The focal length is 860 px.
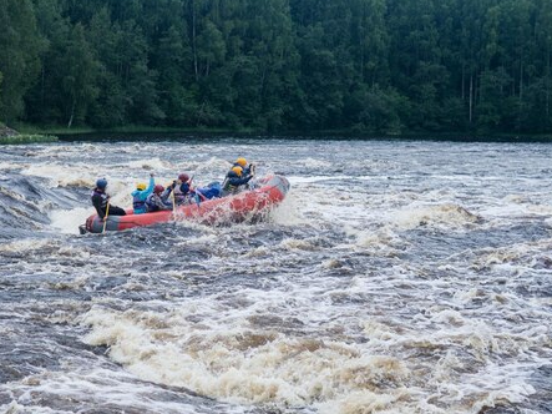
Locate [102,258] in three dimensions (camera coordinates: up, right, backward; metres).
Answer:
(-0.93, -3.11, -15.25)

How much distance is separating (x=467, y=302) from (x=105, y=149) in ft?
112

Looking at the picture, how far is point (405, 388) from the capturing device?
889cm

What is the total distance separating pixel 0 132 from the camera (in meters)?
50.2

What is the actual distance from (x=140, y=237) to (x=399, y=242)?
208 inches

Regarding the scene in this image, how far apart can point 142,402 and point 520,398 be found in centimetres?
383

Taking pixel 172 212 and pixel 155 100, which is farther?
pixel 155 100

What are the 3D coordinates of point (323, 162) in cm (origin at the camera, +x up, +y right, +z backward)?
(203, 217, -3949)

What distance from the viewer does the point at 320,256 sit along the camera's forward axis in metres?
16.0

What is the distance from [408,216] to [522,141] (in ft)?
154

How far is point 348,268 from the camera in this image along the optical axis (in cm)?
1473

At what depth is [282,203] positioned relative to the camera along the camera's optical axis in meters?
19.9

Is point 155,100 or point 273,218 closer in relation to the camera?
point 273,218

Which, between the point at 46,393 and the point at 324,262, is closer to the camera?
the point at 46,393

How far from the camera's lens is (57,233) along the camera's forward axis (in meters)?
18.5

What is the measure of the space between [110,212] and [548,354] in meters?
10.8

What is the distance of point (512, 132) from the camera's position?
79071mm

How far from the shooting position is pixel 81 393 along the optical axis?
334 inches

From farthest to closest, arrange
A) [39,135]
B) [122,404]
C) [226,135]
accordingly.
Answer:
[226,135] > [39,135] > [122,404]

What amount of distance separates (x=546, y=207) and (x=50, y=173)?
53.3 ft

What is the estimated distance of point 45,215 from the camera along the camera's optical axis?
2135cm

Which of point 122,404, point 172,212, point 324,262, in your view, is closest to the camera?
point 122,404

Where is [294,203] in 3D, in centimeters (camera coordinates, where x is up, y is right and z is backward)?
(8, 49, -2276)
